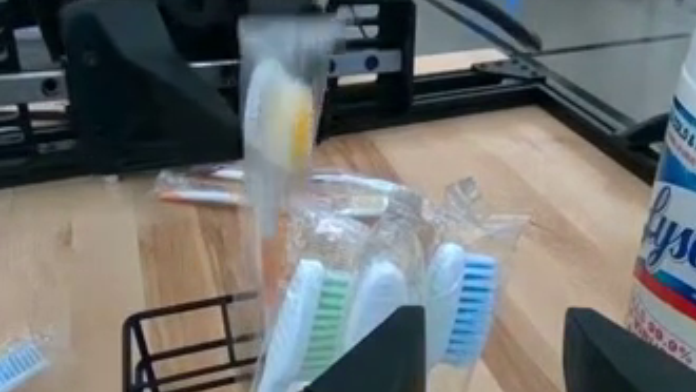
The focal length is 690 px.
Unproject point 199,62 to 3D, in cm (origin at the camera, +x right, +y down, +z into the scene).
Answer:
(-5.5, -5.0, 26.7)

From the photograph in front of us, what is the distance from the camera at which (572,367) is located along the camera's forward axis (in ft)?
0.309

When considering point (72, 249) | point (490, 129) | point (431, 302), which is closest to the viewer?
point (431, 302)

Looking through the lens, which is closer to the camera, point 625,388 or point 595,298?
point 625,388

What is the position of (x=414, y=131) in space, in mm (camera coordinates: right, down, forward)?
(65, -62, 659)

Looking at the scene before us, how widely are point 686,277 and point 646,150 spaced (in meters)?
0.354

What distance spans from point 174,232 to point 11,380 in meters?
0.174

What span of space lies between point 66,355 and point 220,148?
0.851 feet

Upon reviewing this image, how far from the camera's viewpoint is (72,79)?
9.08 inches

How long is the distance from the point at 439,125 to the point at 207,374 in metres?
0.369

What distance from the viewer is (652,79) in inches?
120.90

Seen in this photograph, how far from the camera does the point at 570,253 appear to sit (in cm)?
47.6

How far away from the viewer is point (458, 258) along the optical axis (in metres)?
0.155

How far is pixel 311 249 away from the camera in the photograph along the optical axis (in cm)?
16.0

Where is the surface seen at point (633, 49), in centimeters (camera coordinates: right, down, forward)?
(147.5, -75.9, 340.9)

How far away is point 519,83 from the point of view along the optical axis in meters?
0.713

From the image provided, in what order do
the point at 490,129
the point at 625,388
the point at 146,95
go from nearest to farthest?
the point at 625,388 < the point at 146,95 < the point at 490,129

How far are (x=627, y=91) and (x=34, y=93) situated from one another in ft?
10.051

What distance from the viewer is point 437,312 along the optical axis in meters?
0.157

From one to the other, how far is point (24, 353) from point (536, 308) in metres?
0.293

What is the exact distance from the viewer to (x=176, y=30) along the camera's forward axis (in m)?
0.262

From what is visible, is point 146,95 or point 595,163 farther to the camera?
point 595,163

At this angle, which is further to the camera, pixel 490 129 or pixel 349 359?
pixel 490 129
